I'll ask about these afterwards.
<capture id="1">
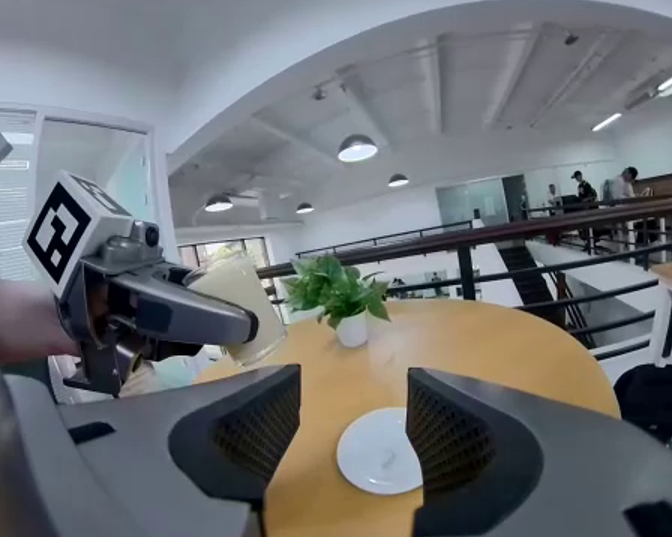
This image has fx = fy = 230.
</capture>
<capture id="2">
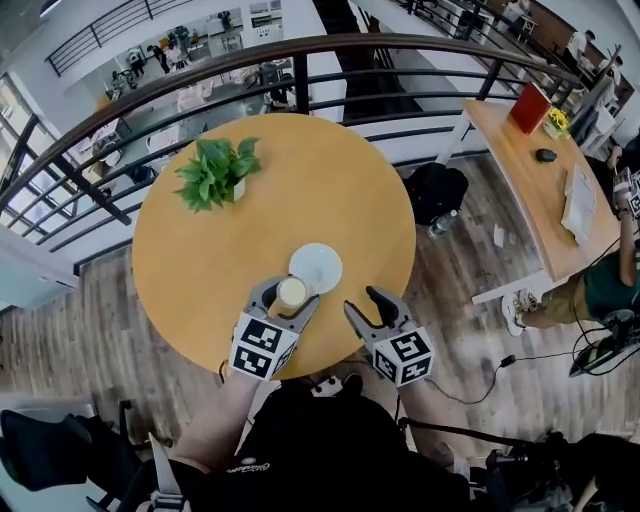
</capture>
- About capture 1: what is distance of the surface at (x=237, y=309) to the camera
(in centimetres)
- around 14.8 cm
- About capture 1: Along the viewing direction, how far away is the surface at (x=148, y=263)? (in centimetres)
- around 16.0 cm
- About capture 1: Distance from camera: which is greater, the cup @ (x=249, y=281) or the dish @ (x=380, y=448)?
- the dish
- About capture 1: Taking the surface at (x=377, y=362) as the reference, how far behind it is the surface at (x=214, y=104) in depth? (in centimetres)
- around 86.5 cm
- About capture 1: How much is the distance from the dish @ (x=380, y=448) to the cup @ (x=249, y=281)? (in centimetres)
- around 30.2 cm
